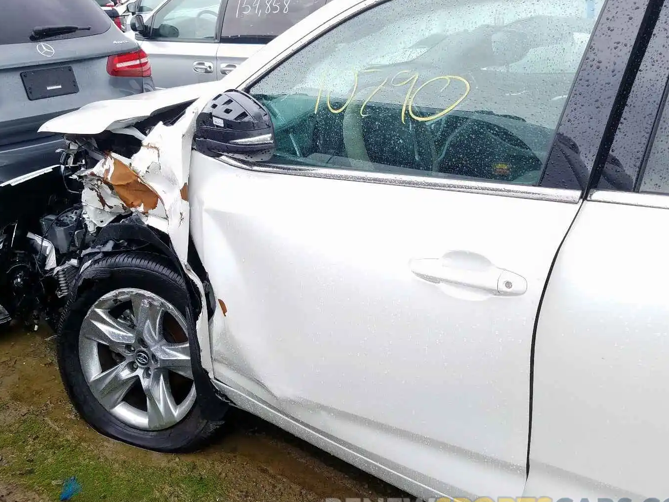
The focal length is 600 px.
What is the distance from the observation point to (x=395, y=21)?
171 centimetres

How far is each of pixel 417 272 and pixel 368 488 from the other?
117cm

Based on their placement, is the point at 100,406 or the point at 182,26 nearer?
the point at 100,406

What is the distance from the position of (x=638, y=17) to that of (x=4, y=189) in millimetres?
2650

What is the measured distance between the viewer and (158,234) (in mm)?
2179

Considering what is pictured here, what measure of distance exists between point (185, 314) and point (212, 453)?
65 centimetres

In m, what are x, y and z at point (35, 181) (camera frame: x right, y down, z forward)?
(-1.43, -0.33, 2.86)

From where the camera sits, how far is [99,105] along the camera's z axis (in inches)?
99.2

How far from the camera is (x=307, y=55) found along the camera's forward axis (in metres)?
1.84

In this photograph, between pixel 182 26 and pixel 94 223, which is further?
pixel 182 26

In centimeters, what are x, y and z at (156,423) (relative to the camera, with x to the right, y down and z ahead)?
(-71, 68, 237)

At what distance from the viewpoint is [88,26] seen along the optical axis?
141 inches

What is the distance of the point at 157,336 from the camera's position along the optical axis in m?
2.33

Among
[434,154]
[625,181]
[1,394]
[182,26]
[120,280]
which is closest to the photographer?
[625,181]

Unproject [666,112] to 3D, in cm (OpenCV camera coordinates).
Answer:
(71, -29, 126)

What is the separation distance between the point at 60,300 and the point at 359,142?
2.06m

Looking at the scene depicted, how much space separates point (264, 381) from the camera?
1.87 meters

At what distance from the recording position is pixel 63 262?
2.78 metres

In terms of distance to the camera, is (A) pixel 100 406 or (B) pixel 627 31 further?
(A) pixel 100 406

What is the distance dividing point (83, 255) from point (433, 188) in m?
1.55

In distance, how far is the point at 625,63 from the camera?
4.28 feet

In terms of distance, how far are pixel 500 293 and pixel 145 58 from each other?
128 inches

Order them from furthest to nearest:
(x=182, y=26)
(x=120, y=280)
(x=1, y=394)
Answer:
(x=182, y=26)
(x=1, y=394)
(x=120, y=280)
